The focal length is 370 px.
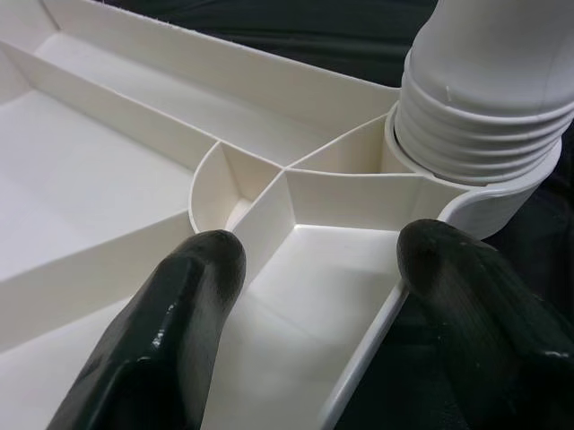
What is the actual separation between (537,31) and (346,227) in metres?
0.09

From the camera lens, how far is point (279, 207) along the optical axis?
14.5 centimetres

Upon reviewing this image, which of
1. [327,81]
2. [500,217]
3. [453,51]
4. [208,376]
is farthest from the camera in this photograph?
[327,81]

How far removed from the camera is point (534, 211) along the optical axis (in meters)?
0.13

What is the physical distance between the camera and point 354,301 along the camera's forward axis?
130 mm

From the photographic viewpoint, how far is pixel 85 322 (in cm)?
14.1

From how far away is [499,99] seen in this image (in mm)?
92

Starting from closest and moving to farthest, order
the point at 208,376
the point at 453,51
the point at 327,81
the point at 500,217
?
1. the point at 208,376
2. the point at 453,51
3. the point at 500,217
4. the point at 327,81

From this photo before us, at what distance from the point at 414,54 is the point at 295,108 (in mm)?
91

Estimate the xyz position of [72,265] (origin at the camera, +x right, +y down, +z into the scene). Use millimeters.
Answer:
(-81, 19, 130)

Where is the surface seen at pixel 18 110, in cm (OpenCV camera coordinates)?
(-18.2, -6.8, 23.5)

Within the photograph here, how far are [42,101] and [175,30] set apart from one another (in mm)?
107

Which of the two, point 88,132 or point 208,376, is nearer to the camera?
point 208,376

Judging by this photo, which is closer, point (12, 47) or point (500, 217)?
point (500, 217)

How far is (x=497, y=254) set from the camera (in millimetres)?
74

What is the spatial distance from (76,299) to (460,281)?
0.14 m

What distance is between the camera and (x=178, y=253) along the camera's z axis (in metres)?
0.08

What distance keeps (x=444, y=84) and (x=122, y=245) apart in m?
0.12

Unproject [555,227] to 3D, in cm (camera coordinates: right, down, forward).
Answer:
(9.2, 0.5, 12.8)

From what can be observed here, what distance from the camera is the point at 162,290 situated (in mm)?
65

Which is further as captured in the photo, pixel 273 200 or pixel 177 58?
pixel 177 58

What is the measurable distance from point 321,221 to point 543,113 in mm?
85

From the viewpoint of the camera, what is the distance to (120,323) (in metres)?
0.06
